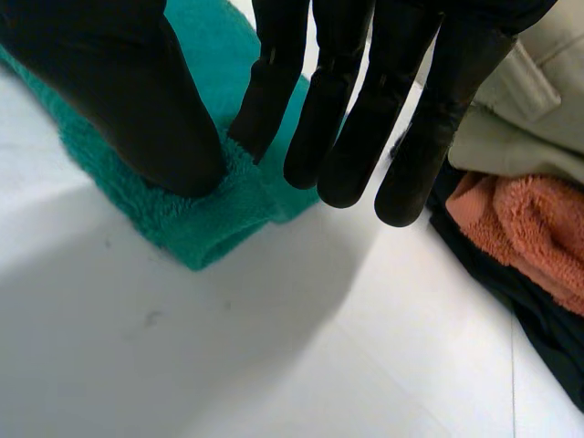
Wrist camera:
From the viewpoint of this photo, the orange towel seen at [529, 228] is 18 centimetres away.
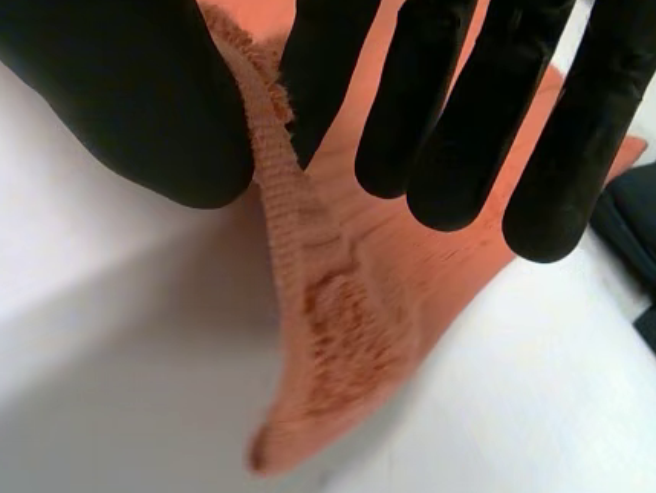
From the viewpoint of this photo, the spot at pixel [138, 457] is 15 centimetres away.
